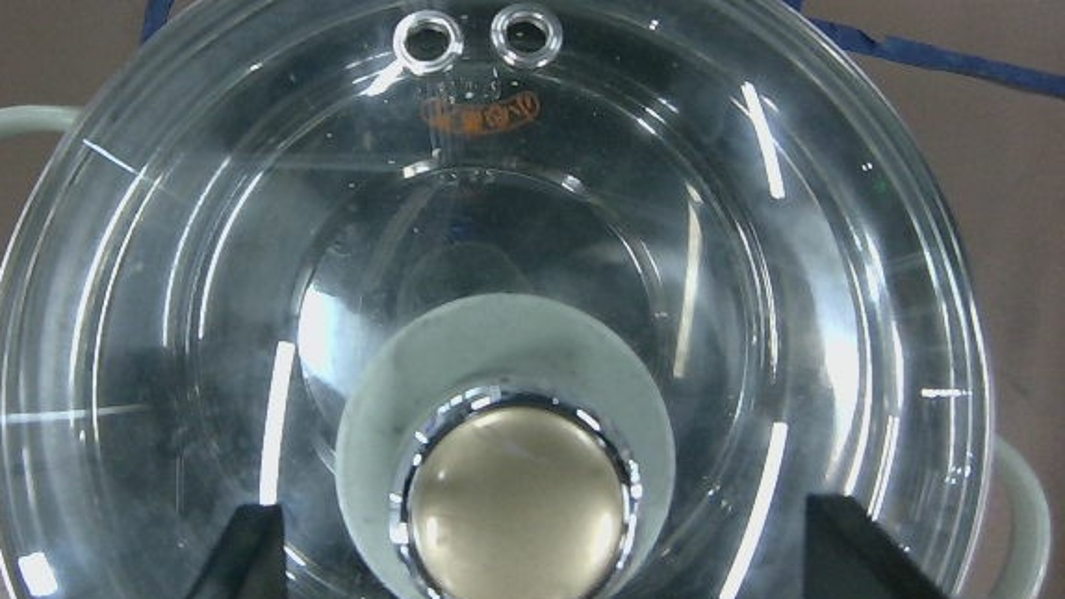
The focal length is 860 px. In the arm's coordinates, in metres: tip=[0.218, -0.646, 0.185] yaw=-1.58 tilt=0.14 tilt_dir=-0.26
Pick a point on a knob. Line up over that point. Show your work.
Knob: pixel (520, 509)
Spot straight below the gripper: (540, 524)
Gap right in the image ≈ -0.005 m
Gap up in the image ≈ 0.008 m
Image right, in the arm's axes = (cos(yaw), sin(yaw)) = (cos(-1.58), sin(-1.58)) = (-0.009, -1.000)
Image up, in the arm's axes = (-sin(yaw), cos(yaw)) = (1.000, -0.009)
Move = gap right × image right + gap up × image up = -0.005 × (-0.009, -1.000) + 0.008 × (1.000, -0.009) = (0.008, 0.005) m
Target = tip + move = (0.218, -0.646) + (0.008, 0.005) = (0.226, -0.641) m
Distance to move = √(0.008² + 0.005²) = 0.009 m
Lined up before the move (within 0.02 m)? 0.009 < 0.02, so yes
